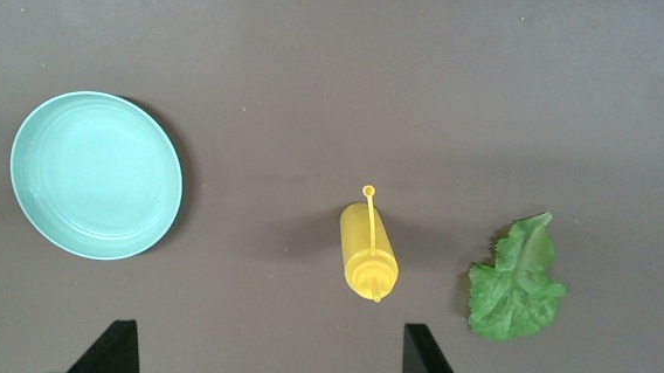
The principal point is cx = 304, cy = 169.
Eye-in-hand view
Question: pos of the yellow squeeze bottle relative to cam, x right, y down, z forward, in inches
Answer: 2.2, 3.3, 15.4

